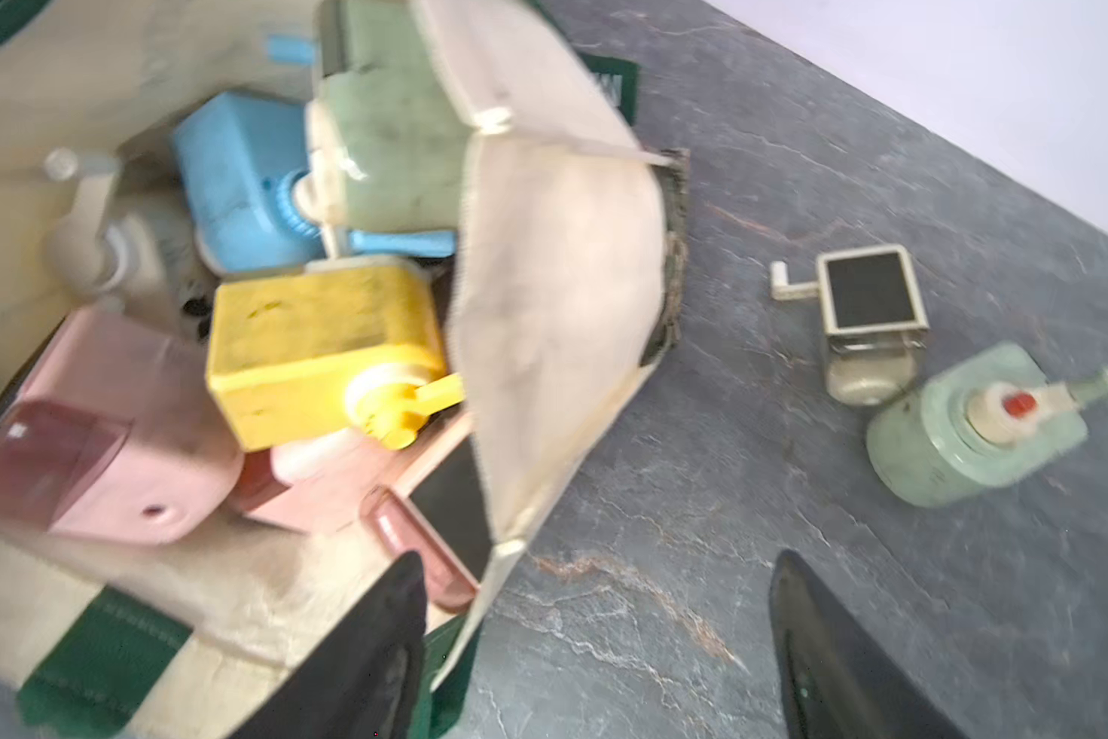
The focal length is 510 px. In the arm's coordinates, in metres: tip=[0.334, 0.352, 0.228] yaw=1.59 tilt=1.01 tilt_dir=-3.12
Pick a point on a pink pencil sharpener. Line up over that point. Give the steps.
Pink pencil sharpener: at (104, 451)
Spot straight below the gripper: (596, 613)
Gap right in the image ~ -0.186 m
Gap up in the image ~ 0.046 m
Image right, in the arm's axes = (cos(yaw), sin(yaw)) = (cos(1.59), sin(1.59)) = (-0.019, 1.000)
Image up, in the arm's axes = (-sin(yaw), cos(yaw)) = (-1.000, -0.019)
Move = gap right * image right + gap up * image up = -0.186 * (-0.019, 1.000) + 0.046 * (-1.000, -0.019) = (-0.042, -0.187) m
Goal = tip + move = (0.334, 0.352) + (-0.042, -0.187) = (0.292, 0.165) m
Length of the move = sqrt((-0.042)**2 + (-0.187)**2) = 0.192 m
Lined up already (within 0.02 m)? 0.192 >= 0.02, so no
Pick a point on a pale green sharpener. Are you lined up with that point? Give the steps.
Pale green sharpener: at (938, 464)
Spot straight below the gripper: (596, 613)
Gap right in the image ~ 0.168 m
Gap up in the image ~ 0.059 m
Image right, in the arm's axes = (cos(yaw), sin(yaw)) = (cos(1.59), sin(1.59)) = (-0.019, 1.000)
Image up, in the arm's axes = (-sin(yaw), cos(yaw)) = (-1.000, -0.019)
Move = gap right * image right + gap up * image up = 0.168 * (-0.019, 1.000) + 0.059 * (-1.000, -0.019) = (-0.062, 0.167) m
Goal = tip + move = (0.334, 0.352) + (-0.062, 0.167) = (0.272, 0.519) m
Length of the move = sqrt((-0.062)**2 + 0.167**2) = 0.178 m
Lined up (within 0.02 m)? 0.178 >= 0.02, so no
